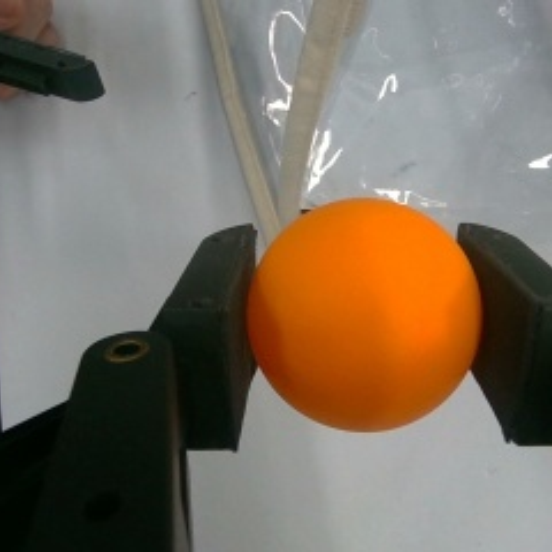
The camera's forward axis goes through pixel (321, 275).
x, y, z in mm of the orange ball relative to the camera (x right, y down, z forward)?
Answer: (7, 4, 84)
